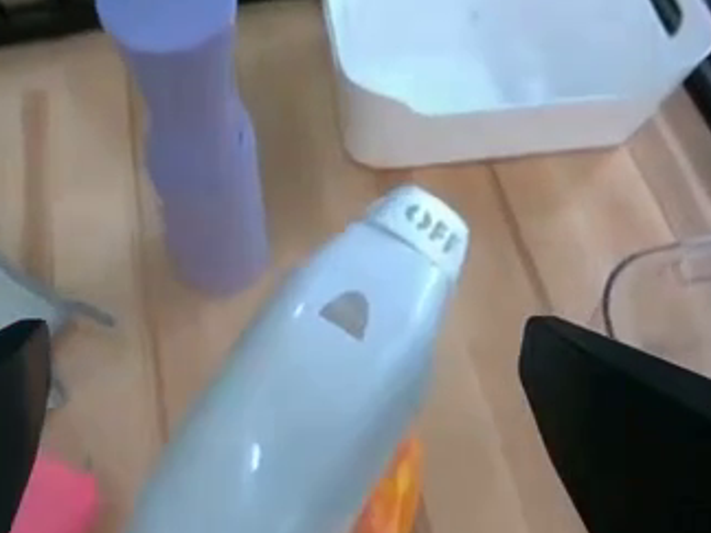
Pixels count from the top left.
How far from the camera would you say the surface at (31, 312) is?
The depth is 36.6 centimetres.
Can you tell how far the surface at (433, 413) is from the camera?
Roughly 37.5 centimetres from the viewpoint.
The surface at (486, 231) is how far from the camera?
Close to 42.3 centimetres.
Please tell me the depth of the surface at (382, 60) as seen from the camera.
Maybe 47.2 centimetres.
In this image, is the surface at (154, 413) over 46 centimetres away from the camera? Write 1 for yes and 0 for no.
0
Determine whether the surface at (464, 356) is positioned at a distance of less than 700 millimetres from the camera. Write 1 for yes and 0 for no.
1
